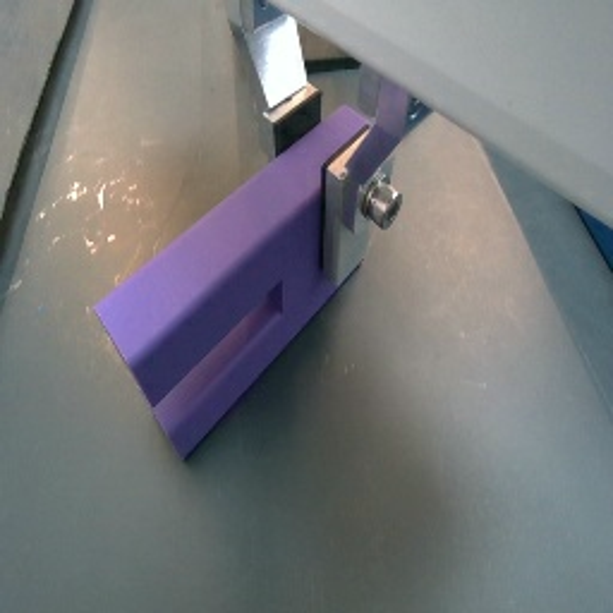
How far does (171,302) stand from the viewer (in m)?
0.111

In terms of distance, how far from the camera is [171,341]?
10.9 centimetres

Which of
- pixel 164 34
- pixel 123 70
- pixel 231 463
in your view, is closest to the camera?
pixel 231 463

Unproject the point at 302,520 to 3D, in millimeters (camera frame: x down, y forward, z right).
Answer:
(53, 123, 1)

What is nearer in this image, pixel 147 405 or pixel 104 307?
pixel 104 307

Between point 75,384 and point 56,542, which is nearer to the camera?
point 56,542

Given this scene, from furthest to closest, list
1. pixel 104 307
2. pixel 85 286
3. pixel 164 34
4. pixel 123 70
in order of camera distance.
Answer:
pixel 164 34 > pixel 123 70 > pixel 85 286 > pixel 104 307

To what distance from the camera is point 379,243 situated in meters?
0.178

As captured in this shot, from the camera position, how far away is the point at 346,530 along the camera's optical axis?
12.2 cm

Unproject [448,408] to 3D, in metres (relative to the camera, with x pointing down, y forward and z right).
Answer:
(0.029, 0.141, 0.057)

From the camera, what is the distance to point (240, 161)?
0.205 metres

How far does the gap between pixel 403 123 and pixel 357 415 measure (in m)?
0.078

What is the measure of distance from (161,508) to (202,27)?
25.4 centimetres

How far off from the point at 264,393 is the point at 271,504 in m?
0.031

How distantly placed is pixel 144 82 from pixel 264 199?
161 mm

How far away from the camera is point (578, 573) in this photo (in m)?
0.116

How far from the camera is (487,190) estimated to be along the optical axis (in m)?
0.195

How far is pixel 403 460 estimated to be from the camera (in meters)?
0.132

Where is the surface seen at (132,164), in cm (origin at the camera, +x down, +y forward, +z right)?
(-5.9, 20.4, -9.2)

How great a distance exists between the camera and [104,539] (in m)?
0.120

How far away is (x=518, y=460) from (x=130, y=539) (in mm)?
134

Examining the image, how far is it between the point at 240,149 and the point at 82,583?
16.5 centimetres

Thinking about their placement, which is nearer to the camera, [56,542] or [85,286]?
[56,542]
